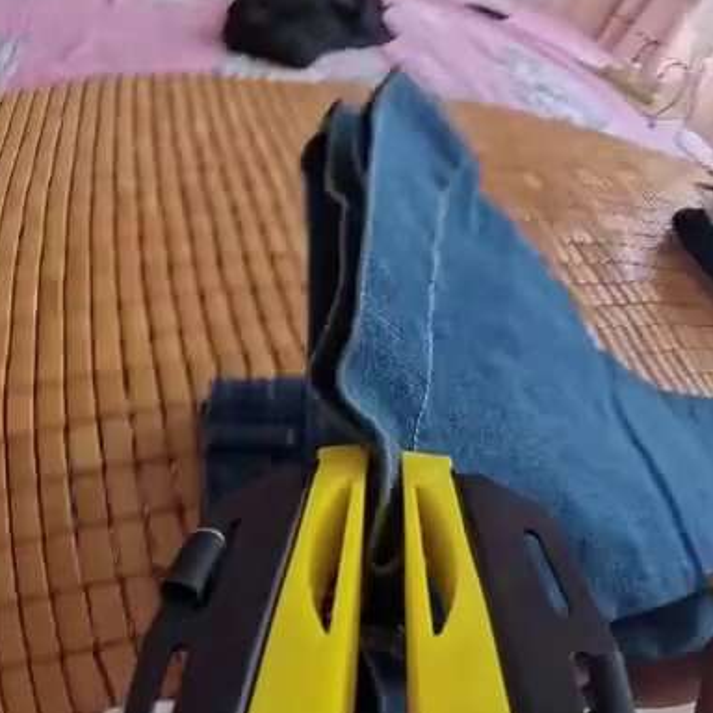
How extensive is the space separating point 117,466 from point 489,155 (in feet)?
2.740

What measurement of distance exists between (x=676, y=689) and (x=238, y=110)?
1189mm

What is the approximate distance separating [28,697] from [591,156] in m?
1.323

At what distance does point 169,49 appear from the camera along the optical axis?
0.941m

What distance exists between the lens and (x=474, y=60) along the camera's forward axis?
130.0cm

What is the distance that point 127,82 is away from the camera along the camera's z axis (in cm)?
81.6

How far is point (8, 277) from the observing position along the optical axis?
50.8 centimetres

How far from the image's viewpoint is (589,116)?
129.3cm

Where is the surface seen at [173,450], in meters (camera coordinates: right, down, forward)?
(-0.159, 0.077, 0.432)

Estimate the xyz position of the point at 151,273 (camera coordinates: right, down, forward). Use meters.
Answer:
(-0.225, -0.095, 0.553)

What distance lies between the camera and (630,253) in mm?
871

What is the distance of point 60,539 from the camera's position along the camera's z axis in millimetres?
360

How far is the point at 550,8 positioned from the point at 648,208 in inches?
63.88

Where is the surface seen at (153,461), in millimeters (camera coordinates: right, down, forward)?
(-175, 85, 422)

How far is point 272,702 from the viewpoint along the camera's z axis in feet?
0.200

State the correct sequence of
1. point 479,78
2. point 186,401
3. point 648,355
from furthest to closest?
point 479,78, point 648,355, point 186,401

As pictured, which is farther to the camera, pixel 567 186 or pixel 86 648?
pixel 567 186

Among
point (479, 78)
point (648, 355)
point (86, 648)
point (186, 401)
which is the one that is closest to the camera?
point (86, 648)

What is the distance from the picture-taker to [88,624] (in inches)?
12.82

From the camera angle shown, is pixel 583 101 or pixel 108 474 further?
pixel 583 101

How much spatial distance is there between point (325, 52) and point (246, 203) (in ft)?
1.991

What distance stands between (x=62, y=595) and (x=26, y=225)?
441mm
